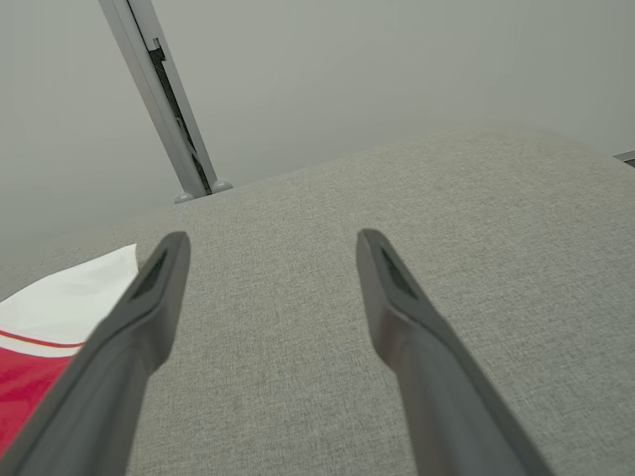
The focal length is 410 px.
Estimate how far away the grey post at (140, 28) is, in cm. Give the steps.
True size: about 6.8 cm
Opposite edges: (116, 39), (158, 21)
Size in pixels = sqrt((158 - 116)^2 + (39 - 21)^2) = 46 px
Depth = focal length * true size / size in pixels = 410 * 6.8 / 46 = 60.6 cm
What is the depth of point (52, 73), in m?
0.633
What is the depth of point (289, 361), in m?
0.235
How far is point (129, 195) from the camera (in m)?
0.752
